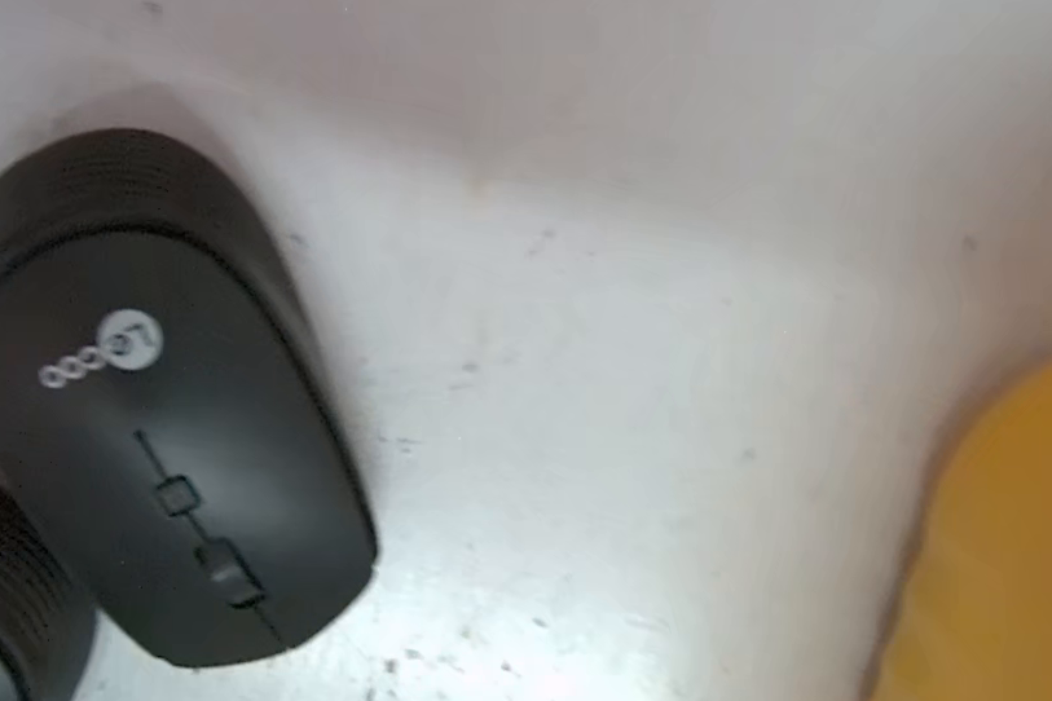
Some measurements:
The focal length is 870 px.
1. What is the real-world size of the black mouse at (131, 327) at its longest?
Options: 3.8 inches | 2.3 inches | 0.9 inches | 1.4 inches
3.8 inches
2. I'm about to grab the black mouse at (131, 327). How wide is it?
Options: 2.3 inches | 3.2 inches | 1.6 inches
2.3 inches
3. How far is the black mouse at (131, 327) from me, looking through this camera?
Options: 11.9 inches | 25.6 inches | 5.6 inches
5.6 inches
